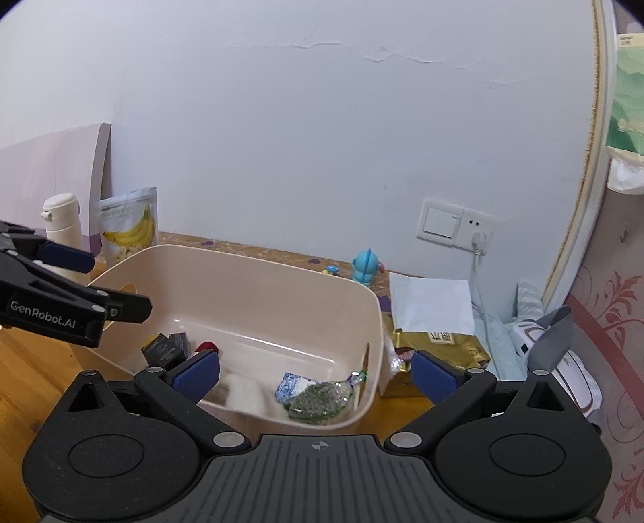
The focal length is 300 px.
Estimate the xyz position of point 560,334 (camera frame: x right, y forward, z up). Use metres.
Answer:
(0.435, 0.409, -0.093)

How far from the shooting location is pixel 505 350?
0.401 metres

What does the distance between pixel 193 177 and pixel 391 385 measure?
1.920ft

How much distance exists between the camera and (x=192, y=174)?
60.6 cm

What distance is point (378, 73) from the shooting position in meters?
0.465

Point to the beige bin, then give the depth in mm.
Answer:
[282, 278], 347 mm

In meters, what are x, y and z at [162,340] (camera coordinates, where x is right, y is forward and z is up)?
(-0.168, 0.287, -0.062)

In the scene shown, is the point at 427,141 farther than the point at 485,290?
No

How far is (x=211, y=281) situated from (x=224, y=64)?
18.52 inches

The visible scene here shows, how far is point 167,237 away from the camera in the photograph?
0.646 metres

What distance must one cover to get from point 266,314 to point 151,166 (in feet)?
1.711

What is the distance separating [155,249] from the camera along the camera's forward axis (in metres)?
0.343

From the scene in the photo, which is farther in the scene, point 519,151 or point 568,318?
point 519,151

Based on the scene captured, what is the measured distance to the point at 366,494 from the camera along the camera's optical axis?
0.140 feet

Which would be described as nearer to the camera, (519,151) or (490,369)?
(490,369)

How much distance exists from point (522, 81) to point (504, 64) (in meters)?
0.052

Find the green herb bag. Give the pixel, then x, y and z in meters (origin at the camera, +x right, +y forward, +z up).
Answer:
(322, 398), at (0.003, 0.267, -0.108)

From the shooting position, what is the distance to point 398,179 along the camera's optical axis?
0.561 m

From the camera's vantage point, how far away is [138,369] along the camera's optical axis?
12.18 inches
